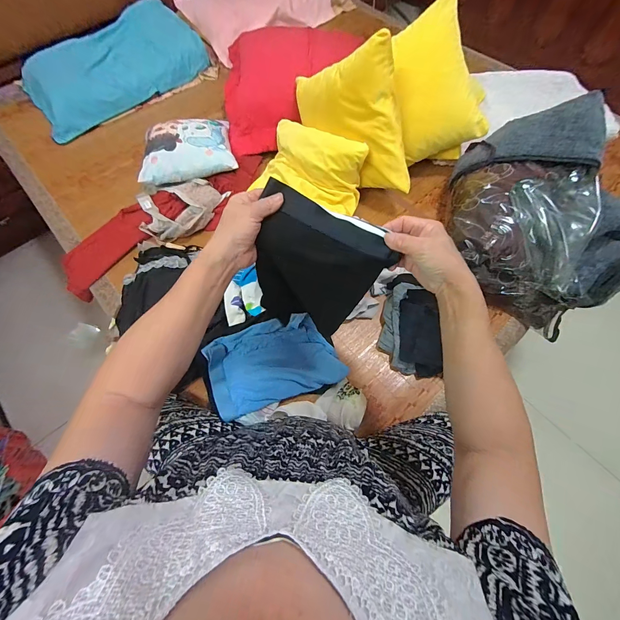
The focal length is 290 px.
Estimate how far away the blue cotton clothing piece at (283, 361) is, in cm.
68.1
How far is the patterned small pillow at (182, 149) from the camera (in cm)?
94.5
